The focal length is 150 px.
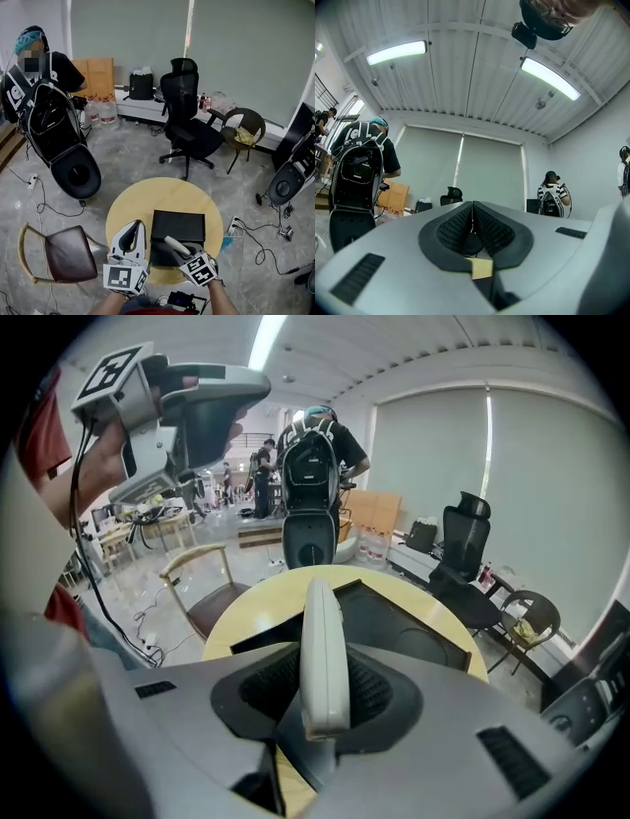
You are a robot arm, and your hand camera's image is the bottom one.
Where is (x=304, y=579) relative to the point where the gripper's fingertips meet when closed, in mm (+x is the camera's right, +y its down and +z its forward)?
(-36, -30, 339)

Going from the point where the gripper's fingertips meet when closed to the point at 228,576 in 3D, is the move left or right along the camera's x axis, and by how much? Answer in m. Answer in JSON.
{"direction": "left", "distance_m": 0.560}

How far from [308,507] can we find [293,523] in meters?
0.14

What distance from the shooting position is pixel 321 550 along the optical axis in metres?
1.01

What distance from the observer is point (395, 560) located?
2196mm

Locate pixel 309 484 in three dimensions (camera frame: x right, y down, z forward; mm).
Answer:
(-54, -506, 795)

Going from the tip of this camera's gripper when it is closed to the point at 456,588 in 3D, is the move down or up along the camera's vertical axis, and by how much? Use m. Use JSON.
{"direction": "down", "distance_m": 0.073}

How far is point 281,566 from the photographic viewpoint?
204.0cm

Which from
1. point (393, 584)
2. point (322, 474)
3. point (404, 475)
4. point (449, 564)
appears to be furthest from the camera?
point (404, 475)

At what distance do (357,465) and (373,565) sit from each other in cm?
164.5

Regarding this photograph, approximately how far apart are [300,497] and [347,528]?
5.271 feet

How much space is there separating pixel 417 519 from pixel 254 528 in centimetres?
296.3

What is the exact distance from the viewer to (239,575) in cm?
182.5

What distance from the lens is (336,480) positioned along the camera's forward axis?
30.01 inches

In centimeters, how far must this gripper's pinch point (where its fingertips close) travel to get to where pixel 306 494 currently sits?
89.5

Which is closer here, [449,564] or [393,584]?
[393,584]

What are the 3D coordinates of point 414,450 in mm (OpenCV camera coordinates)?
(1422, -1803, 1624)

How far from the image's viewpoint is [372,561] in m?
2.22

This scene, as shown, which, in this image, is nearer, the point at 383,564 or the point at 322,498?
the point at 322,498

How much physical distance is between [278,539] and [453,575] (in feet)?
8.54

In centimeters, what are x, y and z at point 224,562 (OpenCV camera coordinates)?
(-56.5, -5.5, 81.1)

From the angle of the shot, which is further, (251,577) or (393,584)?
(251,577)

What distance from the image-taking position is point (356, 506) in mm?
2482

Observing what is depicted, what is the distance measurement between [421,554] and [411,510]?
743mm

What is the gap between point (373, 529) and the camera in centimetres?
221.1

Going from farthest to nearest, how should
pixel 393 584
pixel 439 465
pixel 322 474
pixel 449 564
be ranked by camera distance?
pixel 439 465, pixel 449 564, pixel 322 474, pixel 393 584

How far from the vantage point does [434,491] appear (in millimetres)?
1606
